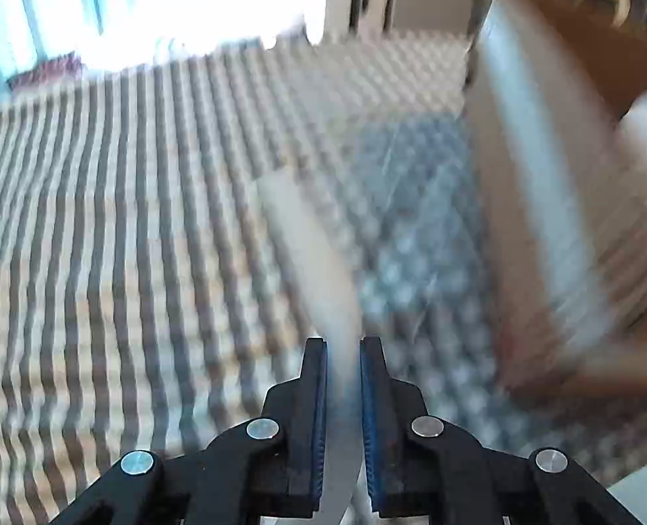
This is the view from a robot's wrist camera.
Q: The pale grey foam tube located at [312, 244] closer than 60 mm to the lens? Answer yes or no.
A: No.
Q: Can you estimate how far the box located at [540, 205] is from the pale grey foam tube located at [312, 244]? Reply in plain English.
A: Going straight from the pale grey foam tube located at [312, 244] to the box located at [540, 205] covers 130 mm.
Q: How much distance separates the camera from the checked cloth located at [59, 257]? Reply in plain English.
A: Judging by eye, the checked cloth located at [59, 257] is 257 mm from the camera.
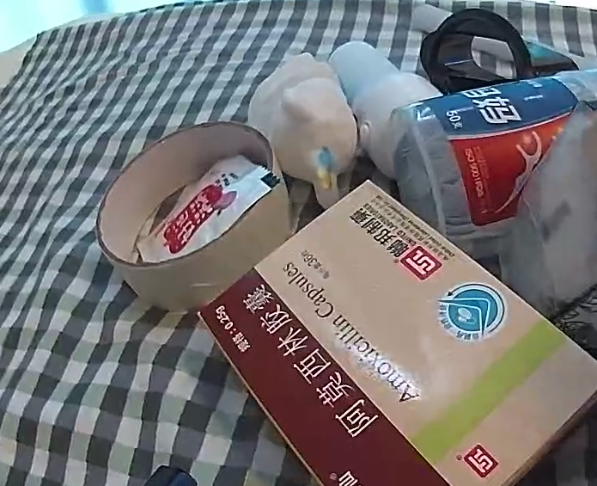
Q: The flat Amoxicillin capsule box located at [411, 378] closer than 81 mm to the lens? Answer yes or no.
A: No.
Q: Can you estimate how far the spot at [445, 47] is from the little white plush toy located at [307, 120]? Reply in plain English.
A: Going straight from the little white plush toy located at [307, 120] to the spot at [445, 47] covers 91 mm.
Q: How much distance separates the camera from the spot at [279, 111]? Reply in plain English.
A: Judging by eye, the spot at [279, 111] is 212 mm from the camera.
